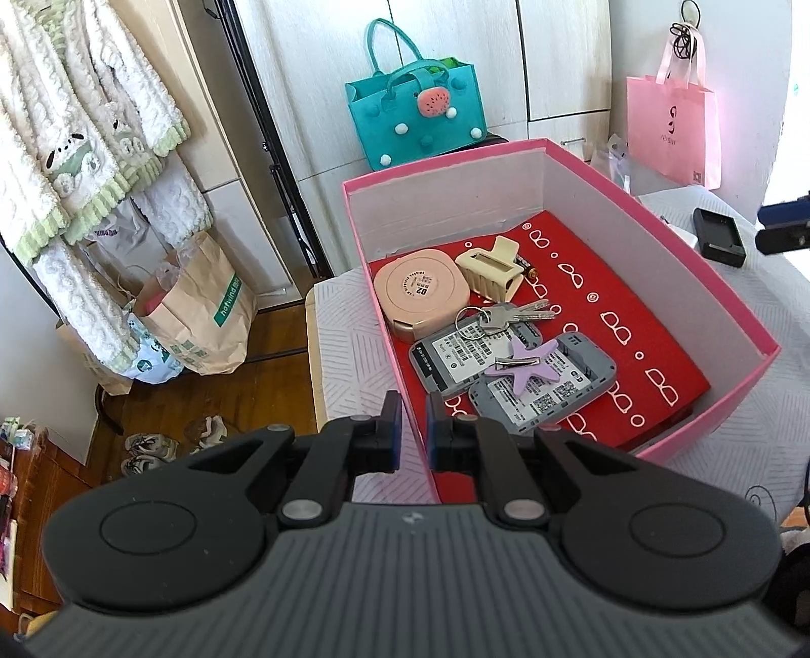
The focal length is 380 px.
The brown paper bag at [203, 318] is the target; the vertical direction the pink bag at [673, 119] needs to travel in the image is down.
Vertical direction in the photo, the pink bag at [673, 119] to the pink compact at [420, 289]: down.
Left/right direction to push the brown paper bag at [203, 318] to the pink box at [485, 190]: right.
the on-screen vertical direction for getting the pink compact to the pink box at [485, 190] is up
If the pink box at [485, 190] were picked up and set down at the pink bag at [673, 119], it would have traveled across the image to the right.
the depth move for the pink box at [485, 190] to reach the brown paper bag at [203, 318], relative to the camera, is farther
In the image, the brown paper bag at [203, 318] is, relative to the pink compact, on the left.
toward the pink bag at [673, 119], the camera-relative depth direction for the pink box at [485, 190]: farther
